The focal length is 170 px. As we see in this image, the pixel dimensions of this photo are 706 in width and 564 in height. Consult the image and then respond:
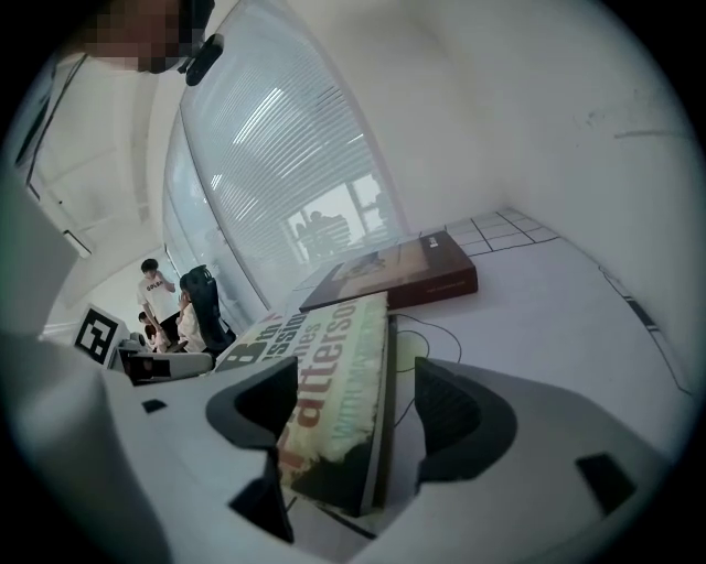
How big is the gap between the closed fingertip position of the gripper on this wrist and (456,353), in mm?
88

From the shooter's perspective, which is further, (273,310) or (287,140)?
(287,140)

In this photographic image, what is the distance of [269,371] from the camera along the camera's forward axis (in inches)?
2.61

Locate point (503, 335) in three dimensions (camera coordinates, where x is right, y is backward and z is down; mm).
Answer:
(117, -99, 43)

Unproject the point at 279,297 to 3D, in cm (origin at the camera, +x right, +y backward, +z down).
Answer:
(-45.8, -100.2, 11.3)

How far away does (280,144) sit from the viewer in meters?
0.486

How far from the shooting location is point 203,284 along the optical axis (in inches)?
45.62

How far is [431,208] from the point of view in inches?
15.63

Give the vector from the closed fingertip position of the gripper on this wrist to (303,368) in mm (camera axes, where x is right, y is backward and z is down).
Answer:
(-28, -4, 11)

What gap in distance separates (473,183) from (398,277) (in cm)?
35.7

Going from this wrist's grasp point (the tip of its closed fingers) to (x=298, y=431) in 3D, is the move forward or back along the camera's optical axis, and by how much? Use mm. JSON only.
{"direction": "back", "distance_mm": 31}

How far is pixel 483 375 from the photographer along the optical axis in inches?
2.15

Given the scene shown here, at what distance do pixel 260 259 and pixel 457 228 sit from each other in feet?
3.090

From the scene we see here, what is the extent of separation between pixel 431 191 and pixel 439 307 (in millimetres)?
355

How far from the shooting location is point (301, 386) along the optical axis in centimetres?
10.1

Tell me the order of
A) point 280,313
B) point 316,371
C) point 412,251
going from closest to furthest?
point 316,371, point 412,251, point 280,313

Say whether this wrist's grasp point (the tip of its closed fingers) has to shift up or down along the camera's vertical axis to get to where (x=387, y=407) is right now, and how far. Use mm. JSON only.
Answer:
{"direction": "down", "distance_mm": 35}

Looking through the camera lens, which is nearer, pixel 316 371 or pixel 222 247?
pixel 316 371

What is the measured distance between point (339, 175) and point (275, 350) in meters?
0.518

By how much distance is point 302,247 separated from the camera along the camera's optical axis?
0.691 m

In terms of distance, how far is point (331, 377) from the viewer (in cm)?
10.0

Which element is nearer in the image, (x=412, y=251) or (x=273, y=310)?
(x=412, y=251)

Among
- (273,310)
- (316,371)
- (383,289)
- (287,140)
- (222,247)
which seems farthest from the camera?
(222,247)

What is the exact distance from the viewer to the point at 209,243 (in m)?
1.134

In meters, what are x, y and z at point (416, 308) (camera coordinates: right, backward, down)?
(0.072, -0.177, 0.032)

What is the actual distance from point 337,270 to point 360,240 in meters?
0.259

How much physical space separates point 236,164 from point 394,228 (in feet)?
2.645
